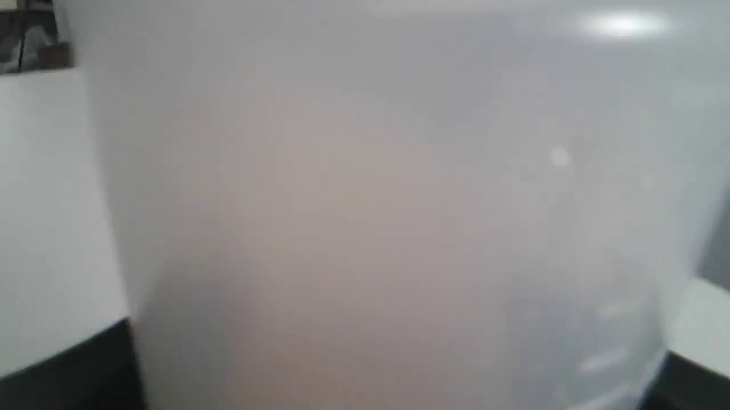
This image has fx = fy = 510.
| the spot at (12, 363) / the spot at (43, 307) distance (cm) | 4 |
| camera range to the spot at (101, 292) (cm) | 31 |
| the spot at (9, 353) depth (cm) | 26 |
